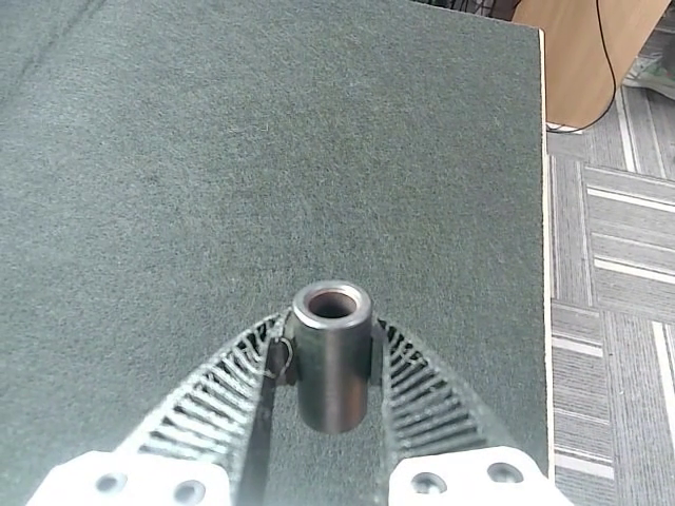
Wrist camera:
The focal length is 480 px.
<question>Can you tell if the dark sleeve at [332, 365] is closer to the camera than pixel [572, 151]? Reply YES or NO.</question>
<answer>YES</answer>
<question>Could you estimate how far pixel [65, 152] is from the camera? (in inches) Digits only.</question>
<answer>9.5</answer>
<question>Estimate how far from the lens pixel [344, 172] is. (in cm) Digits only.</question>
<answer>25.1</answer>
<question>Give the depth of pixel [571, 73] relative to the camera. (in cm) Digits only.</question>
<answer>130.3</answer>
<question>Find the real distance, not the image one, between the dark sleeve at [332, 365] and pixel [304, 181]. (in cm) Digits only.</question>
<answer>14.4</answer>
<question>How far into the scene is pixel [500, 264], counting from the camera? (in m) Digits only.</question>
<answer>0.227</answer>
